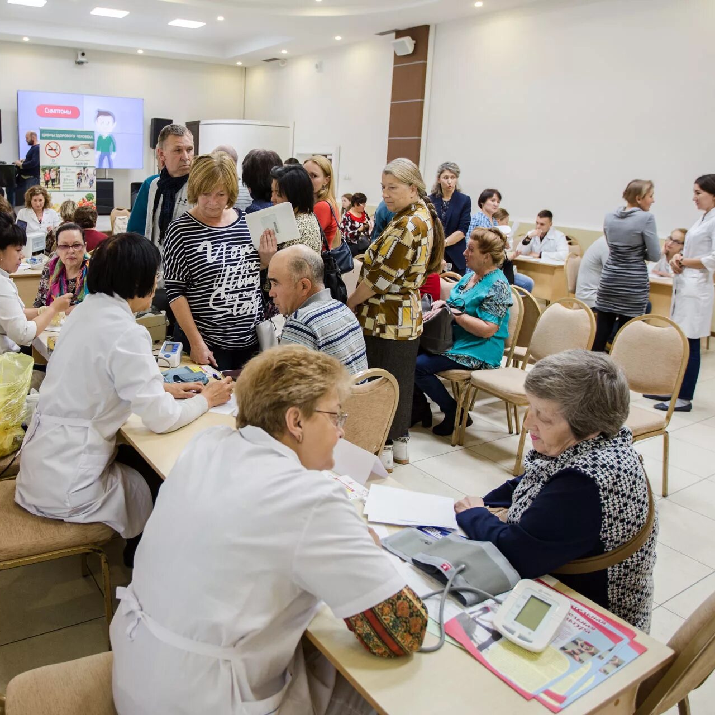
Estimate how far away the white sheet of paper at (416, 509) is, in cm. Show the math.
Edges: (365, 502), (455, 513)
Real size: about 24.0 cm
Size in the image = sqrt((455 - 365)^2 + (513 - 502)^2) = 91 px
Focal length: about 670 px
Distance from the camera = focal length * real size / size in the image = 670 * 24.0 / 91 = 176.7 cm
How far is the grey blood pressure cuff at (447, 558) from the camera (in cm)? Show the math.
Edges: (382, 540), (519, 579)
Real size: about 32.1 cm
Size in the image = sqrt((519 - 382)^2 + (579 - 540)^2) = 142 px
Distance from the camera = focal length * real size / size in the image = 670 * 32.1 / 142 = 151.5 cm
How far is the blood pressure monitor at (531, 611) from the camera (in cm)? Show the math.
Edges: (547, 585), (514, 644)
Real size: about 13.3 cm
Size in the image = sqrt((547 - 514)^2 + (644 - 585)^2) = 68 px
Distance from the camera = focal length * real size / size in the image = 670 * 13.3 / 68 = 131.0 cm
